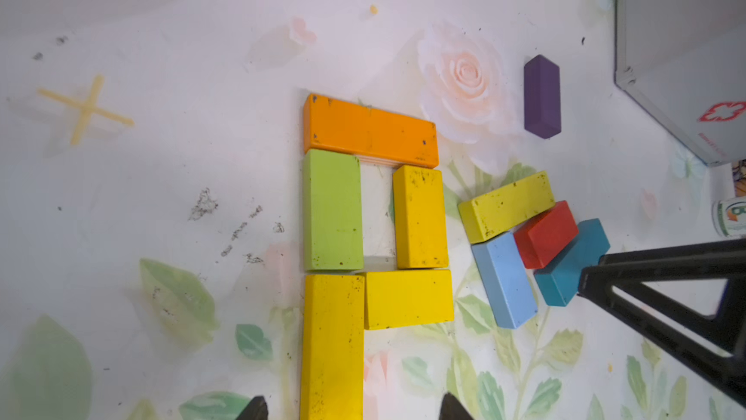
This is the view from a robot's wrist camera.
Left or right: where is the long yellow block at pixel (331, 358) relative to the jaws? Answer in a sentence.
Answer: I'm going with left.
Along the approach vector, what's the offset from the TCP to the long yellow block at pixel (331, 358)? Tell me briefly.
Answer: 1.7 in along the approach axis.
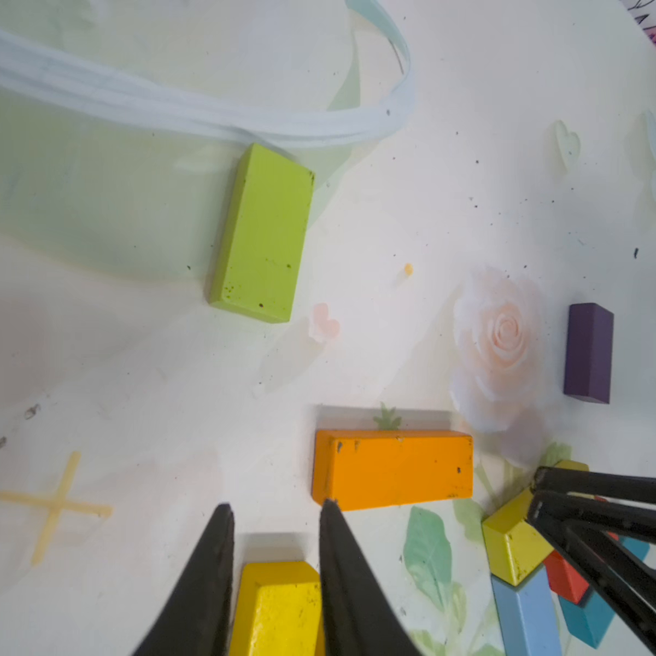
Left or right: where is the purple block at pixel (589, 351) relative to the jaws? Answer in a sentence.
Answer: I'm going with right.
Along the approach vector, what's the offset from the TCP to the yellow block at pixel (278, 603)? Tell me briefly.
Answer: 0.6 in along the approach axis.
